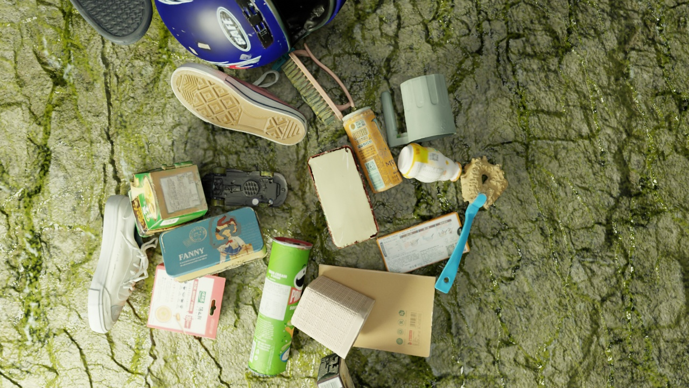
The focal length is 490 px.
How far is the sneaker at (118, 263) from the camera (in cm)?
87.6
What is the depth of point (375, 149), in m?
0.843
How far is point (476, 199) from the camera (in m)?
0.833
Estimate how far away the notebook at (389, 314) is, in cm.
87.7
